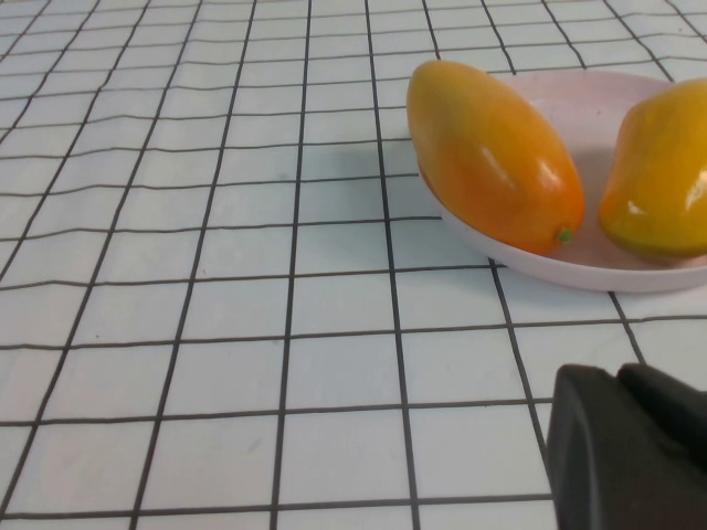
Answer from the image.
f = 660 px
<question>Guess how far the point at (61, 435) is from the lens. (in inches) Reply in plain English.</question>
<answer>Measured from the camera, the point at (61, 435) is 10.2 in away.</answer>
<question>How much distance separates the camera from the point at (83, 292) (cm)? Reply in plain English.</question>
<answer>Relative to the camera, the point at (83, 292) sits at a depth of 31.9 cm.</answer>
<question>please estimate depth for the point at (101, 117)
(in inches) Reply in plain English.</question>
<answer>The point at (101, 117) lies at roughly 17.4 in from the camera.</answer>
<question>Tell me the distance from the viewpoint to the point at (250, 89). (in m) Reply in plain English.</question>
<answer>The camera sees the point at (250, 89) at a depth of 0.457 m.</answer>
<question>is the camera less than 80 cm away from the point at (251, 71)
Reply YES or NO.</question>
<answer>YES.</answer>
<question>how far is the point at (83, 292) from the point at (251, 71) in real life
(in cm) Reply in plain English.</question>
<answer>The distance of the point at (251, 71) from the point at (83, 292) is about 22.6 cm.</answer>
